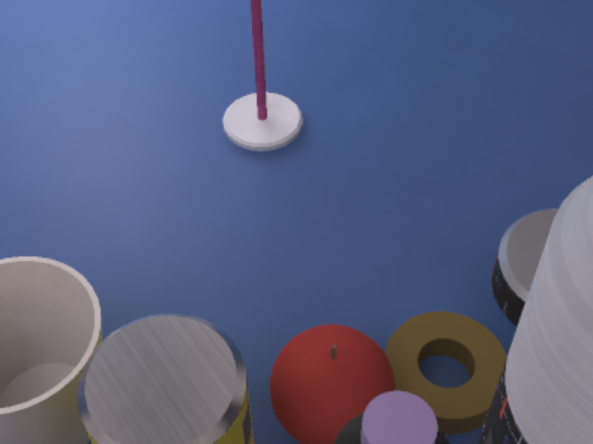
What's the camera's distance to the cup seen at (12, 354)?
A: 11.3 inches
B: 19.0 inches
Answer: B
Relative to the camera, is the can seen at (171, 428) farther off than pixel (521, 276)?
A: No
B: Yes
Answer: A
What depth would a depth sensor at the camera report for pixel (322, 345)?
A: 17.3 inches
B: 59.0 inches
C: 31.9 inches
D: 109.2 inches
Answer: A
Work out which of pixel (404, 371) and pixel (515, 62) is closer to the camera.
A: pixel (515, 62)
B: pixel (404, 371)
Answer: B
